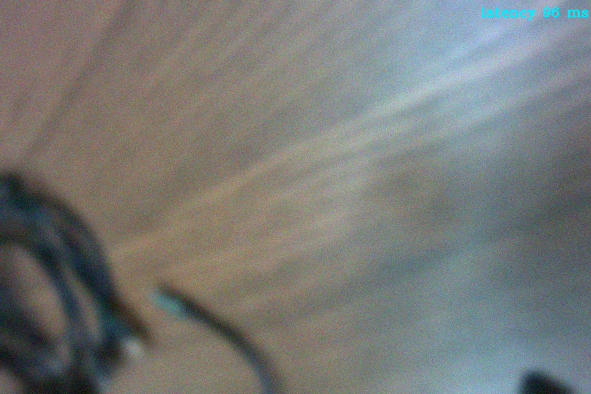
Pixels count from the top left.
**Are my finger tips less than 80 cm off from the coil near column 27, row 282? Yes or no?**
Yes

